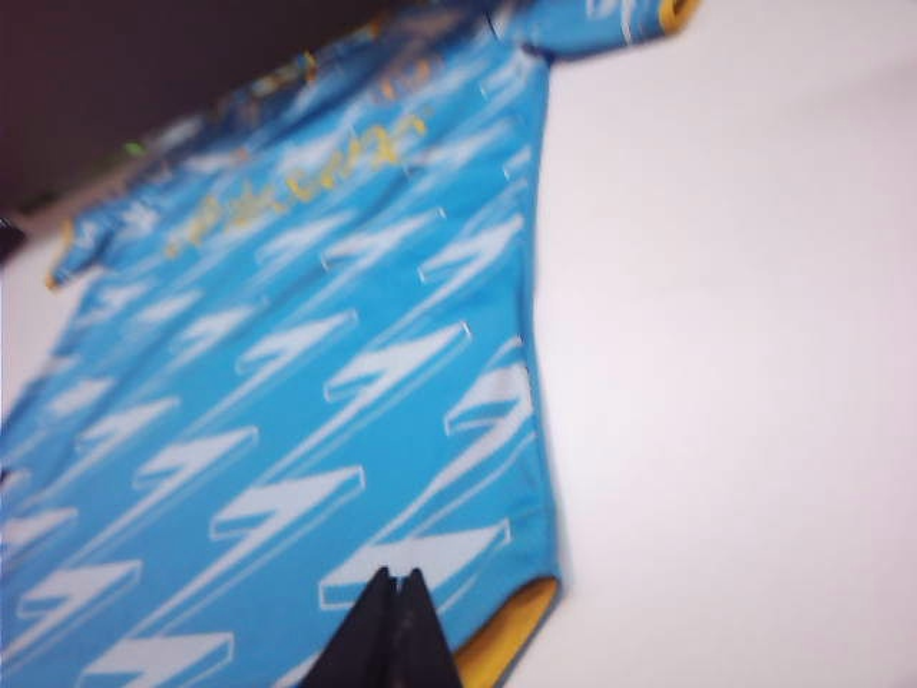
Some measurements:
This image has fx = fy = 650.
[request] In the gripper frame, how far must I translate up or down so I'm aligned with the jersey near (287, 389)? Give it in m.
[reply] 0.143 metres down
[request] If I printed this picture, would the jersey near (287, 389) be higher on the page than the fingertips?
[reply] yes
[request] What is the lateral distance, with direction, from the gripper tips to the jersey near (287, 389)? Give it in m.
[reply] 0.102 metres to the left
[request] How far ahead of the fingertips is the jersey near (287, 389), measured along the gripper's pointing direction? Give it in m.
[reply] 0.249 metres
